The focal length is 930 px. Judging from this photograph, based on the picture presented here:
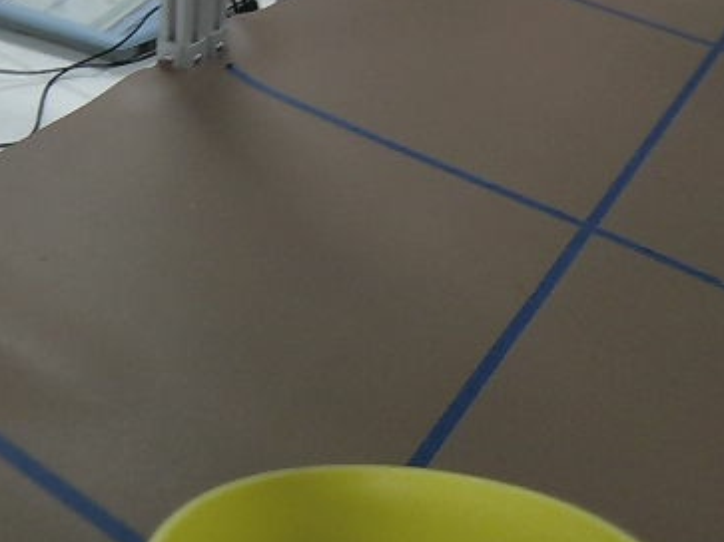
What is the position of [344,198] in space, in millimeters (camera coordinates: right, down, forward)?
(-14, -56, 704)

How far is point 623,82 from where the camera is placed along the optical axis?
0.90 m

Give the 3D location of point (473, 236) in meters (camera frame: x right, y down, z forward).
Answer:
(0.082, -0.026, 0.689)

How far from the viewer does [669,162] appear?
2.623 ft

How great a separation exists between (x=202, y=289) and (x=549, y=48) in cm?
49.7

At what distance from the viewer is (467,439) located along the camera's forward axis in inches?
21.49

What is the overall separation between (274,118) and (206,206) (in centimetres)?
13.6

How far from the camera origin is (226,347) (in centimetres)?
57.3

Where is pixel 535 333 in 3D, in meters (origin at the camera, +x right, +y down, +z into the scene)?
(0.114, 0.041, 0.619)

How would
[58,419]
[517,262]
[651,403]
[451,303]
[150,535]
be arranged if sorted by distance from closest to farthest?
[150,535], [58,419], [651,403], [451,303], [517,262]

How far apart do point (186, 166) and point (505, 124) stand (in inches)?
11.26

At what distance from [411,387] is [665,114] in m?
0.44

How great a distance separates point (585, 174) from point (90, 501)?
478 millimetres

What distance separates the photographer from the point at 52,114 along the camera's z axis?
91.3 centimetres

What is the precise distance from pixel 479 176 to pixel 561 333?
0.578 feet

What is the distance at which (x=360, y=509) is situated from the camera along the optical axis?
15.0 cm

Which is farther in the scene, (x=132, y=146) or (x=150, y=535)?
(x=132, y=146)

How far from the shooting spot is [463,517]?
15.0 centimetres

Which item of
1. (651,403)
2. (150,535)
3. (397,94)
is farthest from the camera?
(397,94)

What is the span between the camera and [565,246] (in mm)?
695

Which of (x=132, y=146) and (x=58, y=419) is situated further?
(x=132, y=146)

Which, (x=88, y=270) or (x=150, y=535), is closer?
(x=150, y=535)

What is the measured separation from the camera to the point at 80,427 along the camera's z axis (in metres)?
0.51
